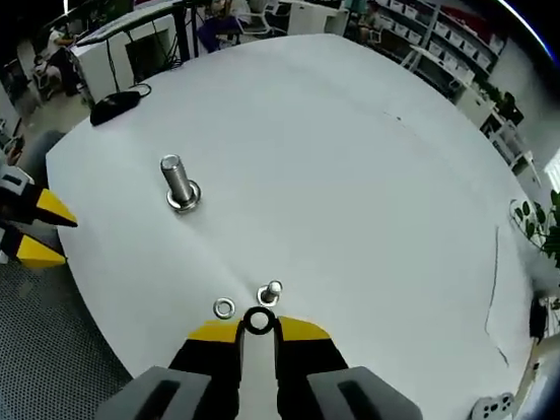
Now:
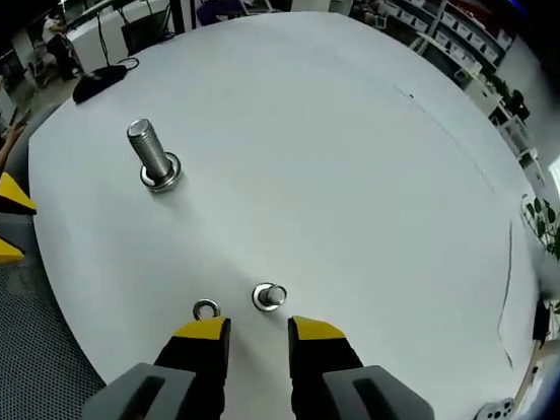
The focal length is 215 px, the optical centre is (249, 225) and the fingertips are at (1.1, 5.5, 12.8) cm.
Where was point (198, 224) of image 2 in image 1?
[215, 239]
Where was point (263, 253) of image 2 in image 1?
[266, 261]
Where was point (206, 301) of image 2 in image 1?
[222, 300]
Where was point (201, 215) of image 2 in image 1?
[218, 231]
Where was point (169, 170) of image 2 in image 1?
[192, 195]
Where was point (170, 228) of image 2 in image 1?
[192, 243]
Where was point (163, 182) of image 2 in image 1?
[186, 205]
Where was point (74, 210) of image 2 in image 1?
[101, 225]
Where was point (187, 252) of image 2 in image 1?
[206, 261]
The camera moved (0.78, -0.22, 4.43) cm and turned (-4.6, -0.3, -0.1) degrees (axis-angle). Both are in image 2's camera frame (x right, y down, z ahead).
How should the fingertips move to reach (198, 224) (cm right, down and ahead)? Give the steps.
In image 1: (215, 239)
Lens distortion: small
Corrected for the turn = (215, 239) rotated by (4.6, 0.3, 0.1) degrees = (216, 222)
Shift in x = 216 − 198 = 18 px
Pixels from centre = 216 − 249 = -33 px
Depth = (focal length × move right − pixels from centre × move ahead) ÷ shift = (215 × 0.78 − (-33) × 4.43) ÷ 18 = (167.7 − (-146.19)) ÷ 18 = 313.89 ÷ 18 = 17.4 cm
Right of the camera = (x − centre x) × depth ÷ focal length = (198 − 249) × 17.4 ÷ 215 = -4.1 cm
Down from the camera = (y − centre y) × depth ÷ focal length = (224 − 225) × 17.4 ÷ 215 = -0.1 cm
From the fingertips = (right, down, depth) − fingertips = (-4.1, -0.1, 17.4) − (1.1, 5.5, 12.8) = (-5.2, -5.6, 4.6) cm
Between the fingers? no
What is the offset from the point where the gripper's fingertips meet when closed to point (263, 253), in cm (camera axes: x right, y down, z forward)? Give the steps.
In image 1: (266, 261)
Lens distortion: too large to triangulate
Estimated depth ≈ 15.9 cm
Right of the camera = (x − centre x) × depth ÷ focal length = (263 − 249) × 15.9 ÷ 215 = 1.0 cm
Down from the camera = (y − centre y) × depth ÷ focal length = (253 − 225) × 15.9 ÷ 215 = 2.1 cm
From the fingertips = (right, down, depth) − fingertips = (1.0, 2.1, 15.9) − (1.1, 5.5, 12.8) = (-0.1, -3.4, 3.1) cm
Between the fingers? no
